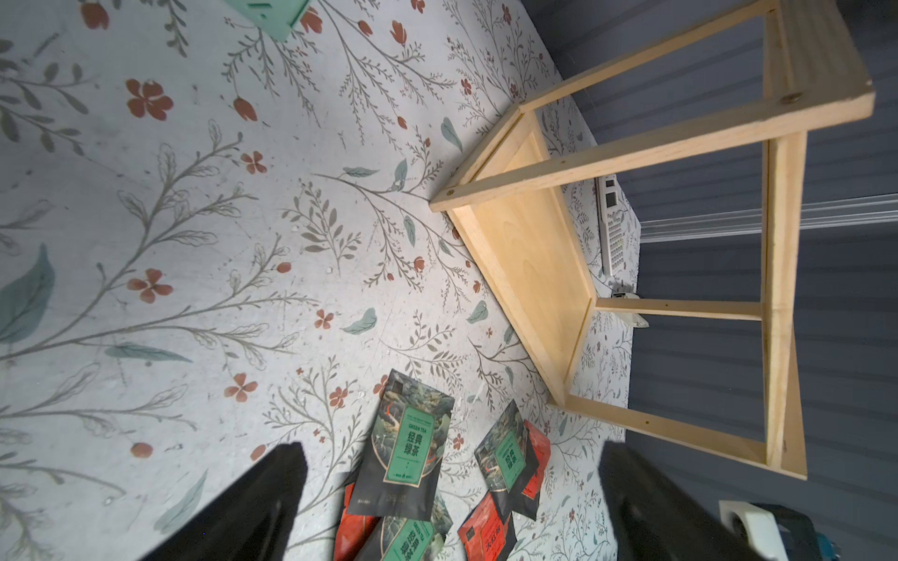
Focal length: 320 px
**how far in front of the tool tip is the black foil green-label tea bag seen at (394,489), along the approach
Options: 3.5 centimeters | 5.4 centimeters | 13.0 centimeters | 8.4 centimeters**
8.4 centimeters

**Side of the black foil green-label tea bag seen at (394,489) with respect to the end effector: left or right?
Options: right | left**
left

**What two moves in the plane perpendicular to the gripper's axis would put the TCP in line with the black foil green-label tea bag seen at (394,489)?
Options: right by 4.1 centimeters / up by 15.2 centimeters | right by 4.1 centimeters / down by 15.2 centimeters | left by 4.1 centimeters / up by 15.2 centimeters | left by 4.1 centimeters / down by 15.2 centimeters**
left by 4.1 centimeters / down by 15.2 centimeters

